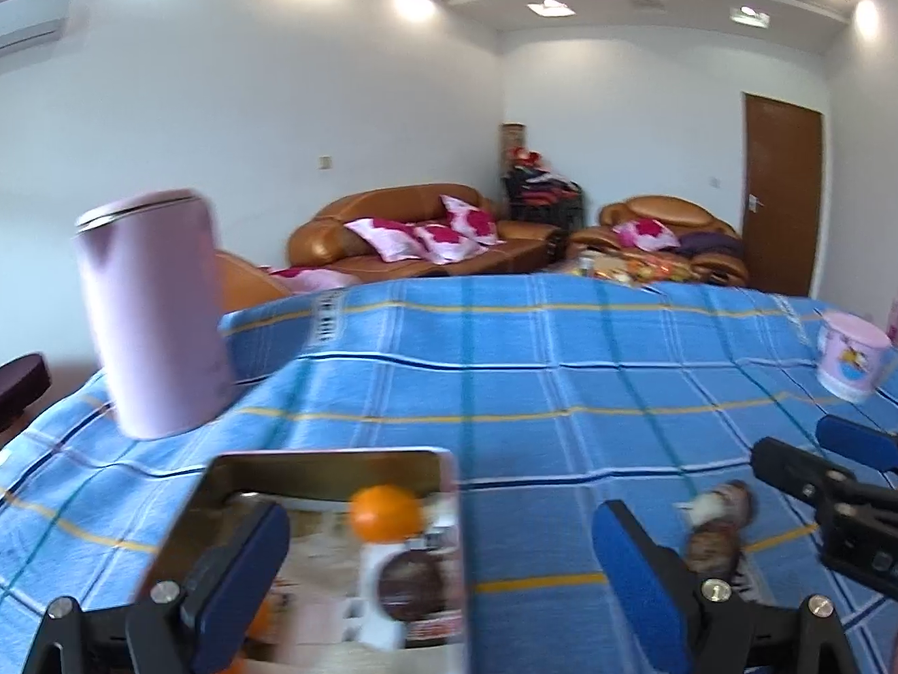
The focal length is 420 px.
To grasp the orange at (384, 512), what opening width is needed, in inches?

~1.6 inches.

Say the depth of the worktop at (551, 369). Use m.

~0.387 meters.

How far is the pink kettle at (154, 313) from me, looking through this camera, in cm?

~28.3 centimeters.

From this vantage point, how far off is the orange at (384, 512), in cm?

~21.2 centimeters.

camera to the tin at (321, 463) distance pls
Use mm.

~234 millimeters.

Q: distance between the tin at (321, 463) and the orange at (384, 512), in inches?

~2.0 inches.

